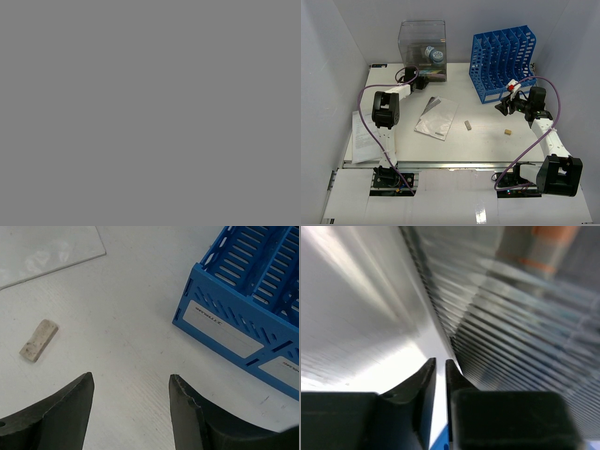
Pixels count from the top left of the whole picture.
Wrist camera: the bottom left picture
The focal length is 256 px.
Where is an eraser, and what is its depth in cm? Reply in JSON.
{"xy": [39, 340], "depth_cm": 31.7}
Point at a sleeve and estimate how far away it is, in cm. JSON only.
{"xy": [11, 244], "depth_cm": 36.3}
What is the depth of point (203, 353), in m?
0.329
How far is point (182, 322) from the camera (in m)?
0.318
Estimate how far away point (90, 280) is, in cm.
35.4
